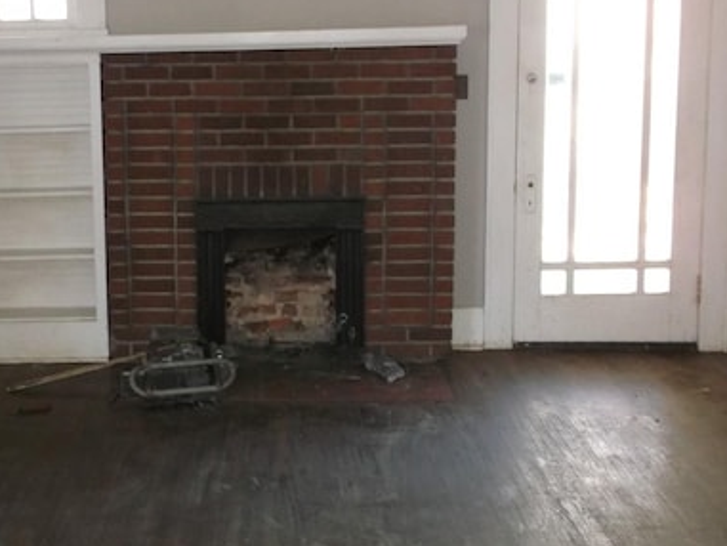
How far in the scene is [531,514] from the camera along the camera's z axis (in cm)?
360

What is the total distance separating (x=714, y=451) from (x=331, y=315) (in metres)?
1.88

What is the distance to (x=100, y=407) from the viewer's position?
178 inches

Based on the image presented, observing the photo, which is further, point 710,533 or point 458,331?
point 458,331

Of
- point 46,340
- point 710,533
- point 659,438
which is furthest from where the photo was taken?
point 46,340

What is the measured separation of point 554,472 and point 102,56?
8.85 ft

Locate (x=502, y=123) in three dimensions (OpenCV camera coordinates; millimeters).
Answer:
(657, -712, 5175)

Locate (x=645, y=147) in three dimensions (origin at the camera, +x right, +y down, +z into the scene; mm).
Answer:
(1333, -596, 5239)

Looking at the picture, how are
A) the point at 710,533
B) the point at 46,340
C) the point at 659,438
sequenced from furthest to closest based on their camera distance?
the point at 46,340
the point at 659,438
the point at 710,533

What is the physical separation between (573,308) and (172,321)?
1.94m

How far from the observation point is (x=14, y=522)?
3.46 metres

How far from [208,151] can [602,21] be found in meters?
1.93

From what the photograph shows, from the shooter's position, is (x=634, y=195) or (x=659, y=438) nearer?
(x=659, y=438)

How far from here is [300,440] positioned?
421 centimetres

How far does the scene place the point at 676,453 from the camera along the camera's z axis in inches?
163

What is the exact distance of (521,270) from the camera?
5.31 m

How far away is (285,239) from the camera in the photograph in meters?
5.21

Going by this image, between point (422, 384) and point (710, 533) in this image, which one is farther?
point (422, 384)

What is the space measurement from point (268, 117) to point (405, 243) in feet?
2.89

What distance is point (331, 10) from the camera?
16.5 ft

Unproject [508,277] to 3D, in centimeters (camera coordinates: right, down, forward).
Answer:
(70, 2, 531)

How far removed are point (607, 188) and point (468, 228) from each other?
2.24 ft

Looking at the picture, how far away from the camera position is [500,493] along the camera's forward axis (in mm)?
3765
